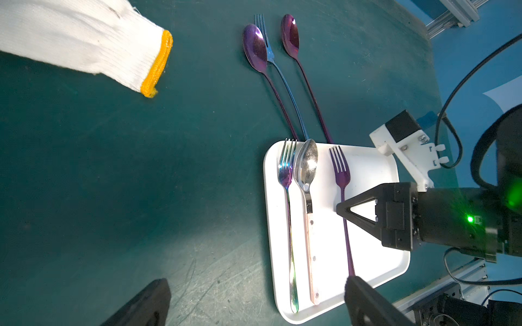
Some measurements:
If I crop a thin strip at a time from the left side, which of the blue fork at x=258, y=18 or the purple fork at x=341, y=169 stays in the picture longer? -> the purple fork
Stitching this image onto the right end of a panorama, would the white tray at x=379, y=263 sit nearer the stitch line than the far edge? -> no
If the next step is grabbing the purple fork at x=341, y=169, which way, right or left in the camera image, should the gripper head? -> right
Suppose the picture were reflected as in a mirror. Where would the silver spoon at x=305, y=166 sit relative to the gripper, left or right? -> left
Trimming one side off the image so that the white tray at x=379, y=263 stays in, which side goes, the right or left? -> left
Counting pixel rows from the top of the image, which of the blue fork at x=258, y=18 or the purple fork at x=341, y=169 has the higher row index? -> the purple fork
